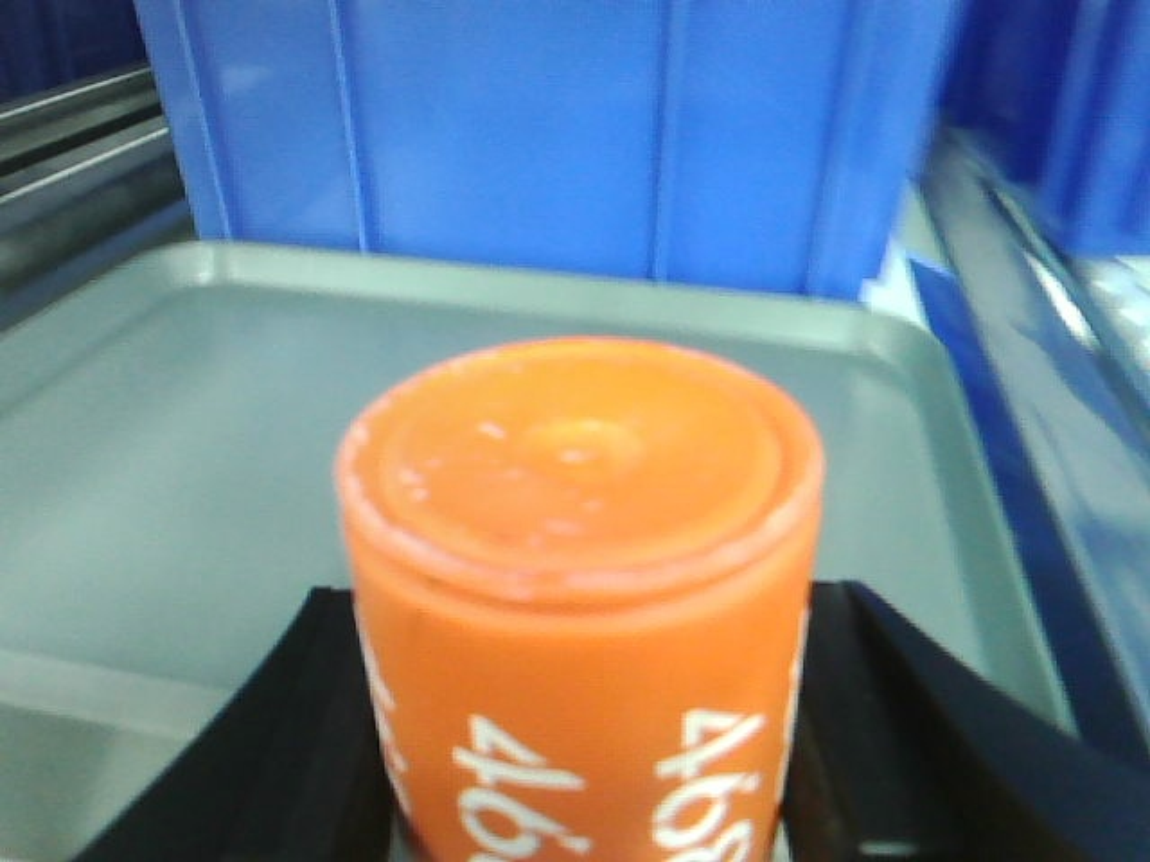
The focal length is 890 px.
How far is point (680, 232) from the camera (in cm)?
39.4
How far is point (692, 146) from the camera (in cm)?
37.2
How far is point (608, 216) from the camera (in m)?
0.395
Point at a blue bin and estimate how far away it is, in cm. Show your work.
Position in the image: (716, 142)
Edge pixels: (176, 149), (920, 149)
Size in pixels = 920 - 176 = 744 px
Real size: about 32.6 cm
Distance from the camera = focal length * real size / size in pixels = 890 * 32.6 / 744 = 39.0 cm
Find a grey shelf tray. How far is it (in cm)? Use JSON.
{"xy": [182, 399], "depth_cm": 33.9}
